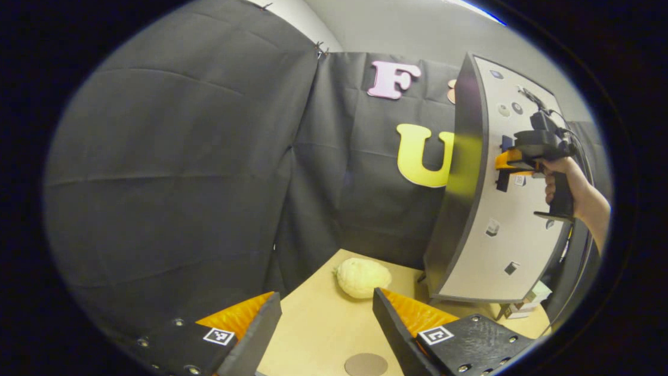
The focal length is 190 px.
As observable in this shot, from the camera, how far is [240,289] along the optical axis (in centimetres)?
74.0

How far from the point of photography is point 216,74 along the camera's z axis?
0.488m

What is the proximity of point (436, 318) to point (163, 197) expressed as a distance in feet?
2.366

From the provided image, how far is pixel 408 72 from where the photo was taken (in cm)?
84.0

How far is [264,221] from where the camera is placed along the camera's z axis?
850mm

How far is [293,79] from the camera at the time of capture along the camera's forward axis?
32.43 inches

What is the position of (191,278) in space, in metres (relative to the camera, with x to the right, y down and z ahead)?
(-0.573, 0.404, 0.527)

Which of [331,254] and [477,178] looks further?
[331,254]

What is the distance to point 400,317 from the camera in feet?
0.291

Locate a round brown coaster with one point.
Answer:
[366,366]

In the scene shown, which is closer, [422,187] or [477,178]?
[477,178]

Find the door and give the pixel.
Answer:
(499, 245)

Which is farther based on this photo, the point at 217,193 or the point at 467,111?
the point at 217,193

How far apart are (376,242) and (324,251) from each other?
28.7 centimetres

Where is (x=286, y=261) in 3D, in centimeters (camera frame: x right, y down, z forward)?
(-28.2, 49.7, 104.5)

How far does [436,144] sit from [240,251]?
106.9cm

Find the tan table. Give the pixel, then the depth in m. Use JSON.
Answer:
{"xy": [314, 335], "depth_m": 0.357}

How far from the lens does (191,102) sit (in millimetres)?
450

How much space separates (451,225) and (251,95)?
0.897 meters

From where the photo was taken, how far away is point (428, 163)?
805 mm
